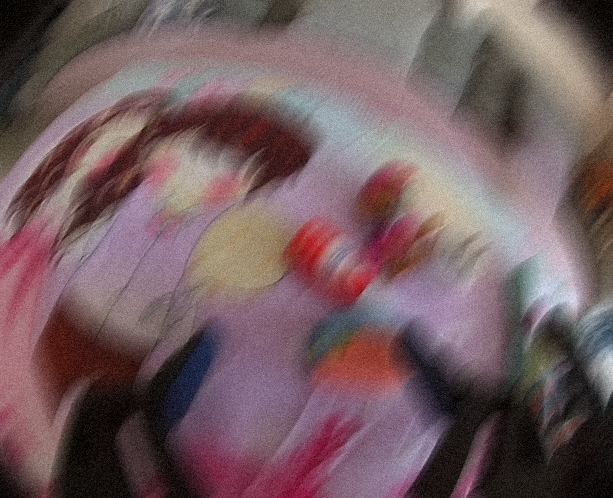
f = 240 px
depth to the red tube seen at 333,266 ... 132 millimeters
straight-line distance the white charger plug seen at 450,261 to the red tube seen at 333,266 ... 79 millimeters
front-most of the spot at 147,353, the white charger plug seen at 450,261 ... the spot at 147,353
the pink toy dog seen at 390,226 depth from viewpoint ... 143 millimeters
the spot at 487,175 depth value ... 368 millimeters
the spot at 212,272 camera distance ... 130 millimeters
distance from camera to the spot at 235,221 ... 146 millimeters
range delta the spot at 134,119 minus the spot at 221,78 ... -68 millimeters
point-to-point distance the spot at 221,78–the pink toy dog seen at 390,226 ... 283 millimeters
